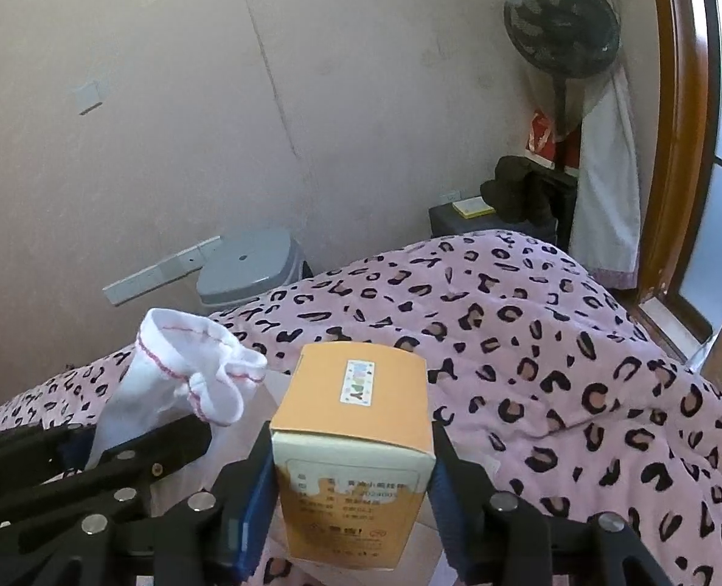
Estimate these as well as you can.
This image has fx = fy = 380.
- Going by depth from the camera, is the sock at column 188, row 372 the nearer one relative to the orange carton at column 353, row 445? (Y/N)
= N
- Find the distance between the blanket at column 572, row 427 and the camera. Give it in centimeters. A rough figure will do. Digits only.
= 35
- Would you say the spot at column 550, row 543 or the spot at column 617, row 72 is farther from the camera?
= spot at column 617, row 72
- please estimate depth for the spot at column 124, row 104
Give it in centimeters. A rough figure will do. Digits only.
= 85
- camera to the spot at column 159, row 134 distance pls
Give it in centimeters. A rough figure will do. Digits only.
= 94
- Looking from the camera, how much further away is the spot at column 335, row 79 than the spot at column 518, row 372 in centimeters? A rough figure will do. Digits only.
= 58
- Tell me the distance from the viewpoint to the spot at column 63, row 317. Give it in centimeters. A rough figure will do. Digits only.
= 114
